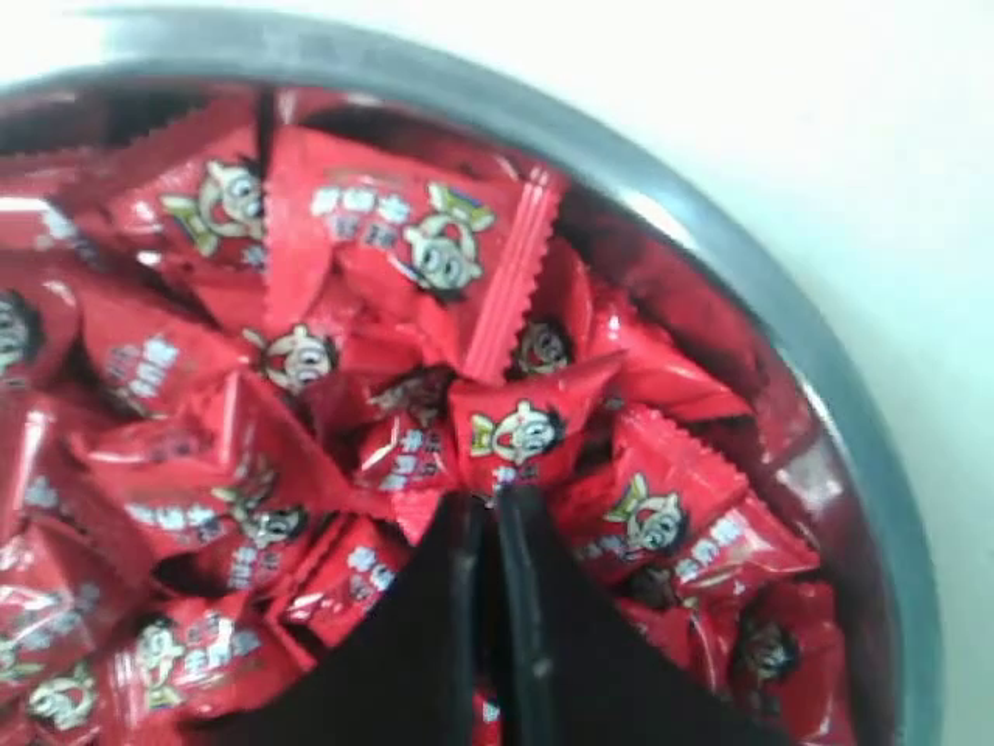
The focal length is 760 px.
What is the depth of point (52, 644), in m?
0.125
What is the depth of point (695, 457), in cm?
14.1
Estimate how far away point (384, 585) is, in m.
0.141
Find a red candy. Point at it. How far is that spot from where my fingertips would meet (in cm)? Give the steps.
Where the fingertips would meet: at (492, 543), depth ≈ 12.0 cm
Red candy: at (437, 247), depth ≈ 10.6 cm
Ahead = object depth - fingertip depth = 10.6 - 12.0 = -1.4 cm
Right of the fingertips ≈ -0.8 cm
Down from the fingertips ≈ -4.5 cm
Total distance = √(ahead² + right² + down²) = √((-1.4)² + (-0.8)² + (-4.5)²) = 4.8 cm
